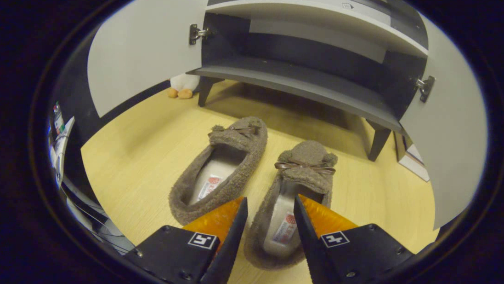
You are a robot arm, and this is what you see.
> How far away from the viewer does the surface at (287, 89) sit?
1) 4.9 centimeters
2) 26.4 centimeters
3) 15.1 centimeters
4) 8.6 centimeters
2
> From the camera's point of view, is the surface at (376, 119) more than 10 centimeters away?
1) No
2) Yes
2
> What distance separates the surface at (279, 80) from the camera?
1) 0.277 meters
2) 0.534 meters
1
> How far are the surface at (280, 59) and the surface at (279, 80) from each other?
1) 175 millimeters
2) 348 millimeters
2
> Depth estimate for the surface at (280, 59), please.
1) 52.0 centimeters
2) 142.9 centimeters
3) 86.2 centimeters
1
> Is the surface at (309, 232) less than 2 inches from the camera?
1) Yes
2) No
2
